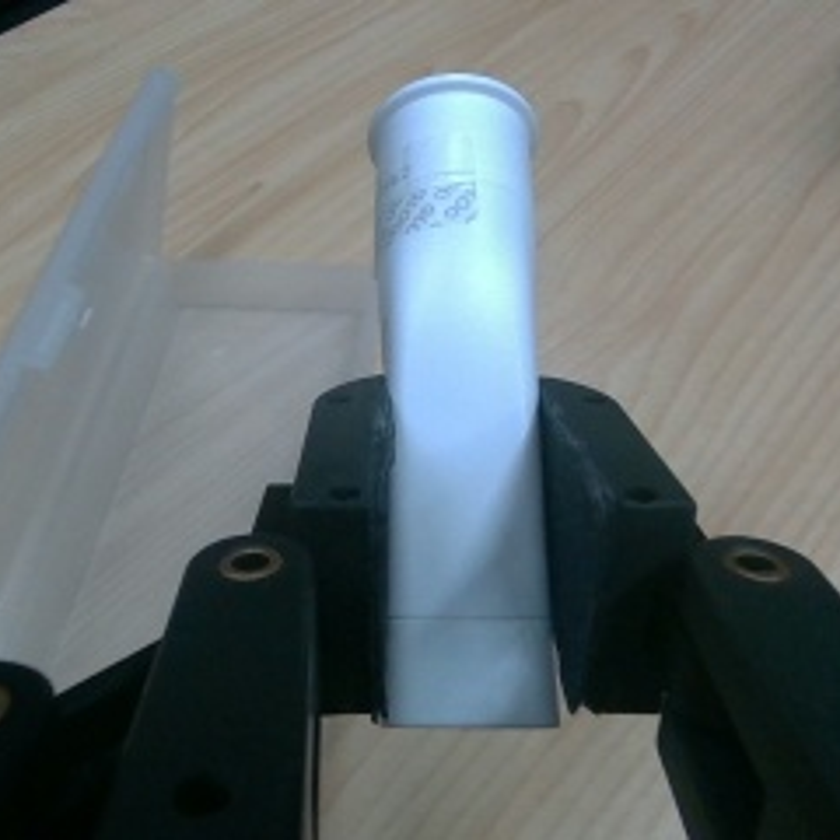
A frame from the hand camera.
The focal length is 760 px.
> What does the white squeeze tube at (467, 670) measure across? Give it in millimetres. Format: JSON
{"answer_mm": 18}
